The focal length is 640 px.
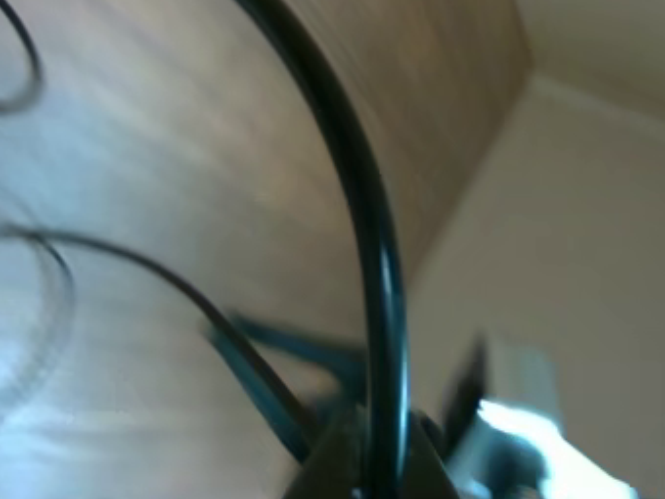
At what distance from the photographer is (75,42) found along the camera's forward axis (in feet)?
1.240

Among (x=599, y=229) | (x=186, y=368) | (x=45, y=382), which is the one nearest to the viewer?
(x=45, y=382)

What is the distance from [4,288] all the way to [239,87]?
217 millimetres

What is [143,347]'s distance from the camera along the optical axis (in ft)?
1.824

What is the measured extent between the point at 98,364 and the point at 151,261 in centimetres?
9.3

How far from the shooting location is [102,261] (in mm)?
475

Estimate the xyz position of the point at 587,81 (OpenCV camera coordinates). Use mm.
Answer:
(371, -244, 883)

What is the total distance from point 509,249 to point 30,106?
2.319 ft

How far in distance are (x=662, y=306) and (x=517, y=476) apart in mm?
746

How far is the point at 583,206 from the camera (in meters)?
0.888

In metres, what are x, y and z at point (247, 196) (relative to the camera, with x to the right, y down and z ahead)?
(-0.074, -0.047, 0.569)

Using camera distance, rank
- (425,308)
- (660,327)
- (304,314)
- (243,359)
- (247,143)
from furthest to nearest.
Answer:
(425,308) → (660,327) → (304,314) → (247,143) → (243,359)

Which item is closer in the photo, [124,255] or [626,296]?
[124,255]

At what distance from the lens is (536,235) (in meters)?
0.911

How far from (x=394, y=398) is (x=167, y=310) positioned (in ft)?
1.644

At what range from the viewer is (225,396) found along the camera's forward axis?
2.297 feet

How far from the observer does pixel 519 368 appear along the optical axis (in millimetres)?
199

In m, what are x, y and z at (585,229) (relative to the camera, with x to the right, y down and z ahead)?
(0.362, -0.028, 0.881)

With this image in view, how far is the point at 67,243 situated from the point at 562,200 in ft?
2.280

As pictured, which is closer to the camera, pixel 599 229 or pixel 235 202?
pixel 235 202

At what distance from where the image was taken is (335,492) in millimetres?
68

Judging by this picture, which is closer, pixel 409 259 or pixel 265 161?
pixel 265 161

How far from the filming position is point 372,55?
61.0 centimetres
